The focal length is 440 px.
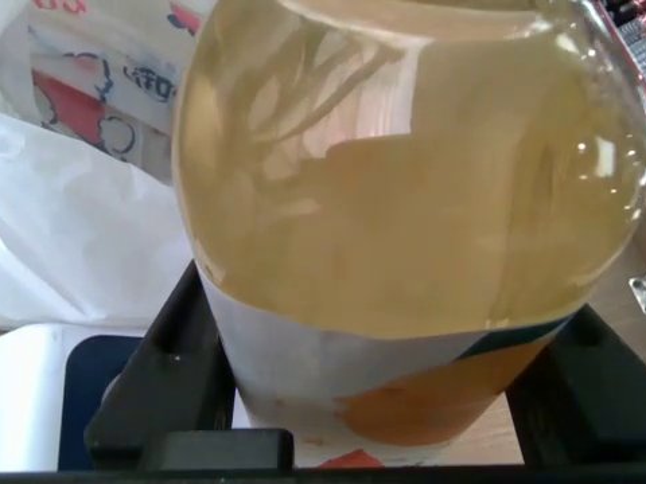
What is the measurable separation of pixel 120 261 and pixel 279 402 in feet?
0.31

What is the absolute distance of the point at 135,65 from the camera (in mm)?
280

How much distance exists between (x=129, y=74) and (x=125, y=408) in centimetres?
26.5

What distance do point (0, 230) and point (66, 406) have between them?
0.06 m

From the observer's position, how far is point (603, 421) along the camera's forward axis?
6.5 centimetres

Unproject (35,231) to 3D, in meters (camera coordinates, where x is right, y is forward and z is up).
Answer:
(-0.084, 0.126, 0.003)

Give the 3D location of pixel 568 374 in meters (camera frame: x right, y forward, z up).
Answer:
(0.041, 0.072, -0.022)

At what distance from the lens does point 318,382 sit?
0.229 feet

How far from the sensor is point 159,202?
0.555 feet

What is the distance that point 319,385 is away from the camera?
0.231 ft

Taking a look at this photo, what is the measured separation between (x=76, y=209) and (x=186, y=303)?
0.228ft

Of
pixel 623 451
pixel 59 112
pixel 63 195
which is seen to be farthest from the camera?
pixel 59 112

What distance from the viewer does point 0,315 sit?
5.79 inches

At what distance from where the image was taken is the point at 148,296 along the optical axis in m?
0.16

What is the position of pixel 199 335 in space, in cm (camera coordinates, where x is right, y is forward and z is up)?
(-2.4, 8.4, -1.8)

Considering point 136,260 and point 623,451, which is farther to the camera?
point 136,260

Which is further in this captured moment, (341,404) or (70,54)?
(70,54)

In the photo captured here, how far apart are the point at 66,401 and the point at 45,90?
0.554ft

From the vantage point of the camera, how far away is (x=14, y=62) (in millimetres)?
211

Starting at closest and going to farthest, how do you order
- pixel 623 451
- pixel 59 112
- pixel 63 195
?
pixel 623 451 < pixel 63 195 < pixel 59 112

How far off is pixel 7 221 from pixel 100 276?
0.03 meters

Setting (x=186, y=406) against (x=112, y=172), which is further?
(x=112, y=172)

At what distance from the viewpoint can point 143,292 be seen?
15.5 centimetres
